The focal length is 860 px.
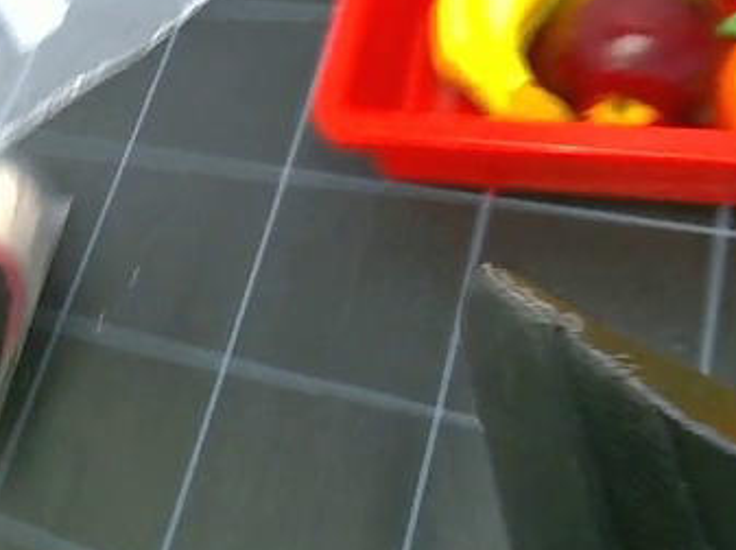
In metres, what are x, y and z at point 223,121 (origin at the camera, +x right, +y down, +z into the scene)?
(-0.084, -0.089, 0.485)

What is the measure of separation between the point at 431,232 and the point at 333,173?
0.064 m

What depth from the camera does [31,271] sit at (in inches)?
17.95

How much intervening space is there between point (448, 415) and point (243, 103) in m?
0.213

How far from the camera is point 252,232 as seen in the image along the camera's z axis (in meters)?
0.455

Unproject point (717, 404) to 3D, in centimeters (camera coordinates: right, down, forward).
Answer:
(3.5, 1.3, 9.4)

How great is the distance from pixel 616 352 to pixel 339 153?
1.185ft

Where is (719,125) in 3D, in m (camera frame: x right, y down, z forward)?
(0.146, -0.064, 0.375)

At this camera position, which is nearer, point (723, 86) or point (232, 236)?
point (723, 86)

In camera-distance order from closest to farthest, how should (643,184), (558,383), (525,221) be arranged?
1. (558,383)
2. (643,184)
3. (525,221)

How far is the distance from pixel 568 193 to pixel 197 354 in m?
0.199

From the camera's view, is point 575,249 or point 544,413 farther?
point 575,249

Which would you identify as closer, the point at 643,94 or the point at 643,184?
the point at 643,94

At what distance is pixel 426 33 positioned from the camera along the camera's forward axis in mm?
463

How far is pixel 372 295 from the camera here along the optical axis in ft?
1.402

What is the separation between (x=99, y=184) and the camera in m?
0.489

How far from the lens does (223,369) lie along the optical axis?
1.412 ft

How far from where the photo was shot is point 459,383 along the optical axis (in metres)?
0.403

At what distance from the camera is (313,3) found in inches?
19.78

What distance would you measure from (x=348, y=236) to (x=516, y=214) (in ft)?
0.273

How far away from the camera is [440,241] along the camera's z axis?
430 millimetres

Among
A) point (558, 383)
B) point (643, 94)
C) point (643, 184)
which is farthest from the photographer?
point (643, 184)

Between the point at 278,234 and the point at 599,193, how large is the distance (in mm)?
159
